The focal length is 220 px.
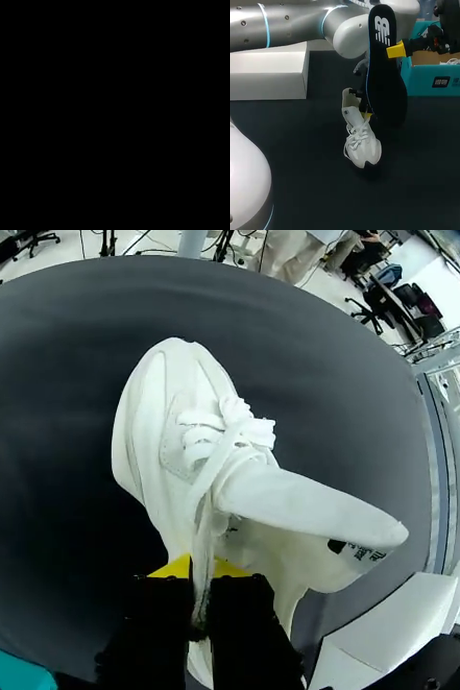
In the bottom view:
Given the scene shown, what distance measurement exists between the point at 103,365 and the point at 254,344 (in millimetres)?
200

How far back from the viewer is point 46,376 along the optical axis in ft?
0.578

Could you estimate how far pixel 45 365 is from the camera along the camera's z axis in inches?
6.96

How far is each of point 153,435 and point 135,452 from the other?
0.058ft

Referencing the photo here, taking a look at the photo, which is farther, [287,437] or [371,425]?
[371,425]

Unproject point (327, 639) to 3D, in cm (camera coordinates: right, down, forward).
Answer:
(16.4, 26.7, 22.8)

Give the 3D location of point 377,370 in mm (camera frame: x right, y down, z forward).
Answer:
(368, -218, 416)

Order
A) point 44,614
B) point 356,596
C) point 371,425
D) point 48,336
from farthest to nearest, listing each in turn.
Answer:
1. point 371,425
2. point 356,596
3. point 48,336
4. point 44,614

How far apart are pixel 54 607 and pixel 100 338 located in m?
0.319

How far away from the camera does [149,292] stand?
24.3 centimetres

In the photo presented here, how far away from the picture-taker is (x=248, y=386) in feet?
0.850

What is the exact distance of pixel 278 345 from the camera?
0.295 m

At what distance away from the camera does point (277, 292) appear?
0.337 metres

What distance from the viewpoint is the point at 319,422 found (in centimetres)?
29.1

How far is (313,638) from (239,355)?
414 millimetres

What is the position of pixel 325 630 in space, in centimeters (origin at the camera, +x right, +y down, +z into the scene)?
(16.0, 25.6, 23.9)

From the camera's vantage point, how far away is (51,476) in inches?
6.48

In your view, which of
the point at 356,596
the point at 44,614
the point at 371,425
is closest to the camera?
the point at 44,614

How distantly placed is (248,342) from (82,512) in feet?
0.959

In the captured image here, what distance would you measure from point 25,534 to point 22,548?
18 mm

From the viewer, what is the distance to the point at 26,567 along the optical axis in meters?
0.133

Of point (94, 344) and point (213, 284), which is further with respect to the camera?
point (213, 284)

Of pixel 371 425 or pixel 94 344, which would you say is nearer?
pixel 94 344
